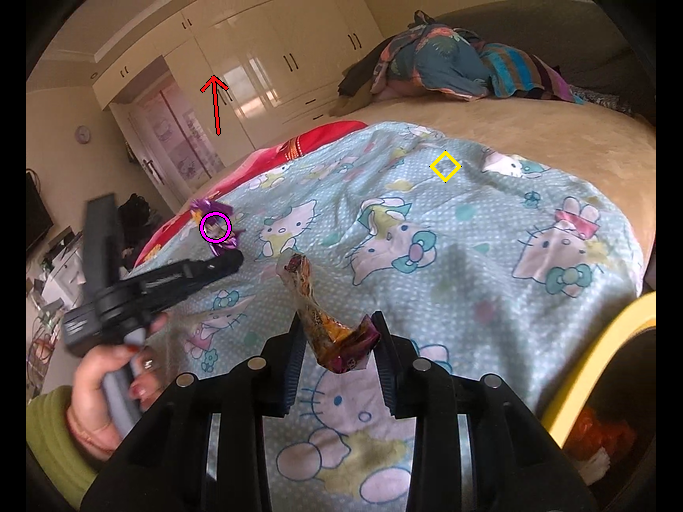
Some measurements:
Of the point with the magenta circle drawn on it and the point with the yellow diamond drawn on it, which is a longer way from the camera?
point with the yellow diamond drawn on it
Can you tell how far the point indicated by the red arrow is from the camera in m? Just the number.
1.776
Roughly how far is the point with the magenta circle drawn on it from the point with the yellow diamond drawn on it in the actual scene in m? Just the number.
0.288
